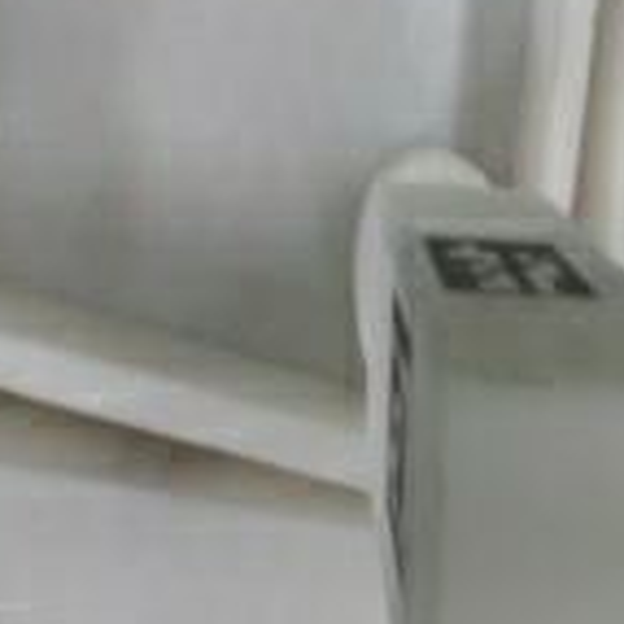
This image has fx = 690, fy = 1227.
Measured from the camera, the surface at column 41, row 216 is 17 cm away.
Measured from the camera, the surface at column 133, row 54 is 16 cm away.
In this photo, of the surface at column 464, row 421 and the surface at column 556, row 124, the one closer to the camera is the surface at column 464, row 421.
